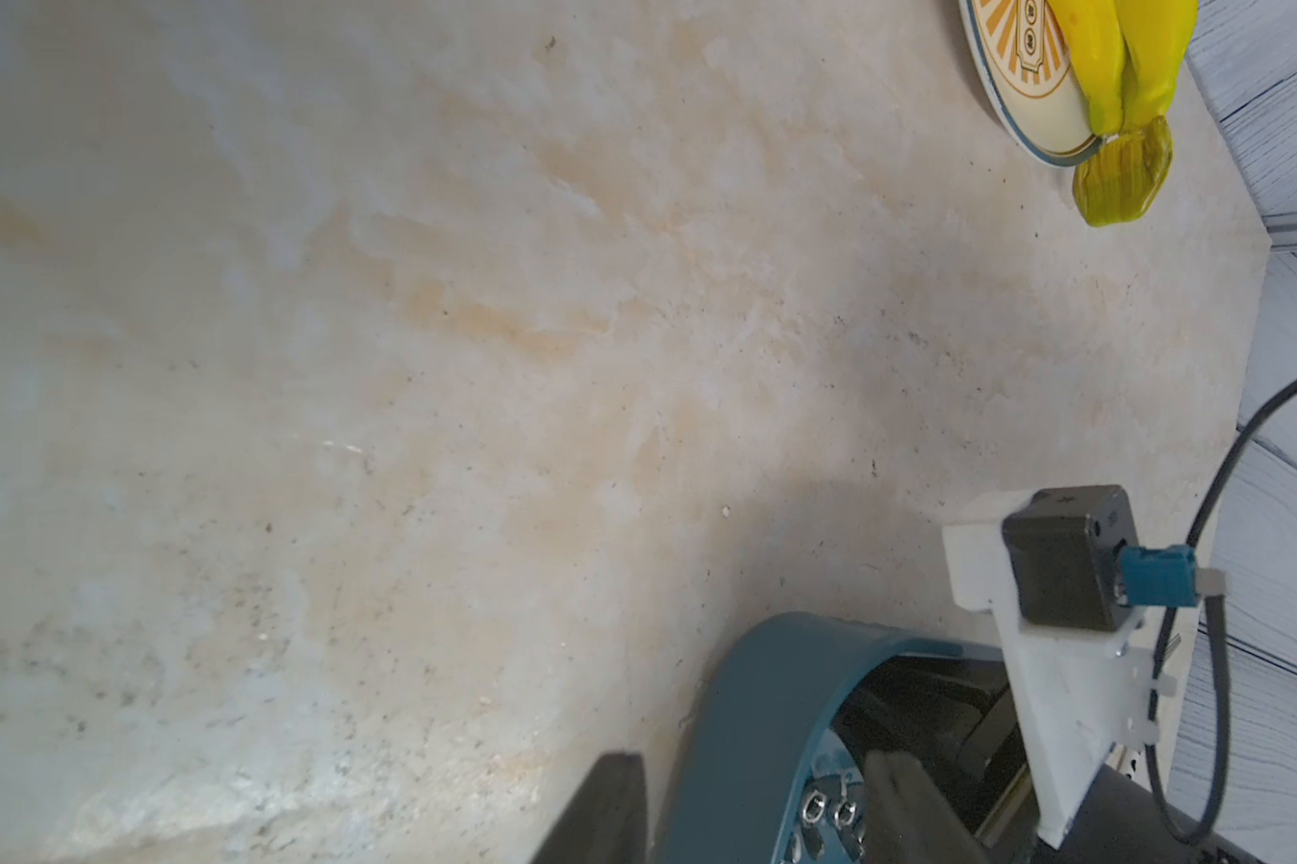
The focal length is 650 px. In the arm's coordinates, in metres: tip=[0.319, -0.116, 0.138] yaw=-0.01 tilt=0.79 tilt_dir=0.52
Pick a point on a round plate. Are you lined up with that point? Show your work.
Round plate: at (1019, 49)
Going straight down, the gripper lands at: (449, 547)
Offset right in the image: about 0.290 m
Offset up in the image: about 0.195 m
Image right, in the arm's axes = (cos(yaw), sin(yaw)) = (cos(-0.01), sin(-0.01)) = (1.000, -0.010)
Image up, in the arm's axes = (-sin(yaw), cos(yaw)) = (0.010, 1.000)
Move = offset right * image right + offset up * image up = 0.290 * (1.000, -0.010) + 0.195 * (0.010, 1.000) = (0.292, 0.192) m
Target = tip + move = (0.319, -0.116) + (0.292, 0.192) = (0.611, 0.076) m
Distance to move = sqrt(0.292^2 + 0.192^2) = 0.349 m
Lined up (within 0.02 m)? 0.349 >= 0.02, so no
